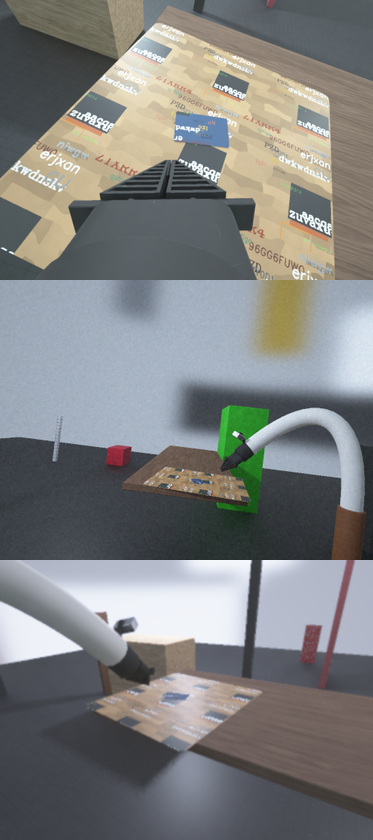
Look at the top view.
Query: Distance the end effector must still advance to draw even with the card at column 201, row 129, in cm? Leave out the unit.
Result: 11.5
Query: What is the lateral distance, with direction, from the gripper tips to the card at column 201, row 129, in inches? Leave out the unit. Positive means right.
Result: 1.5
